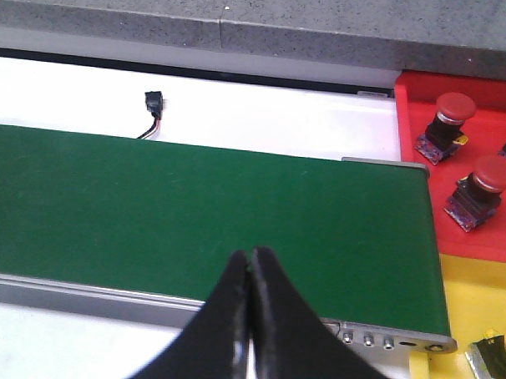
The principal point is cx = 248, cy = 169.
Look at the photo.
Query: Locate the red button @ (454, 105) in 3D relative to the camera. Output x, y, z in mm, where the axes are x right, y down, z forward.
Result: [204, -63, 412]
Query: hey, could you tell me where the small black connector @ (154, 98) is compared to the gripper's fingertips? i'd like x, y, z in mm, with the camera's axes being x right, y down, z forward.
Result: [-121, -120, 398]
